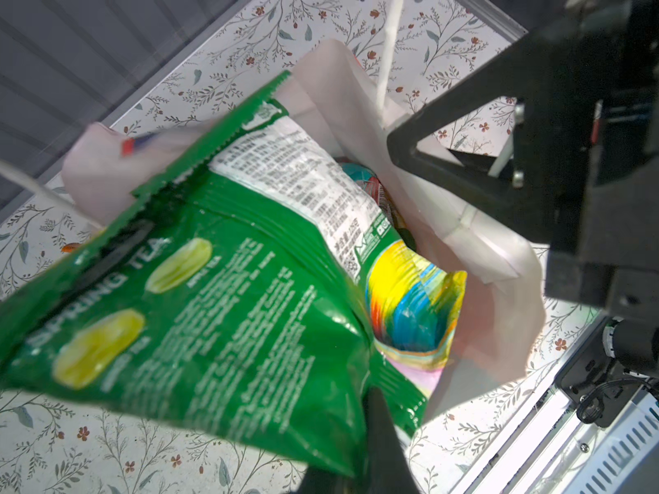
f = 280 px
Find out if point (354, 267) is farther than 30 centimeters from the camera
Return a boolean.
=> false
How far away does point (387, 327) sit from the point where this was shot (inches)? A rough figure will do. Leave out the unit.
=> 5
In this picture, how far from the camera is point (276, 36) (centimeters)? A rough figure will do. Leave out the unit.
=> 48
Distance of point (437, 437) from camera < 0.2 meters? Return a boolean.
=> false
